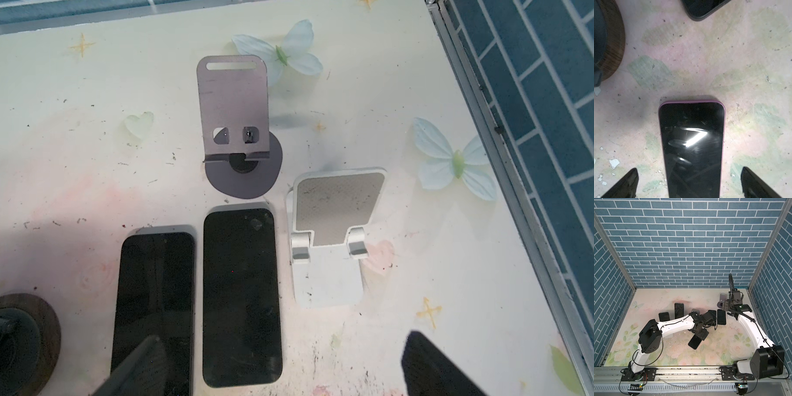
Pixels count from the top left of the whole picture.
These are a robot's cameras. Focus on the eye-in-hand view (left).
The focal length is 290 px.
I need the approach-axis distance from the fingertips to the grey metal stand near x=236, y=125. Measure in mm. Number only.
193
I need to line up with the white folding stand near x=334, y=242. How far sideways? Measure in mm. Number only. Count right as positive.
+52
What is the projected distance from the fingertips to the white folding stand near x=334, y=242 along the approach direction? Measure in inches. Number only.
6
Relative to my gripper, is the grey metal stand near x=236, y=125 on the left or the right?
left
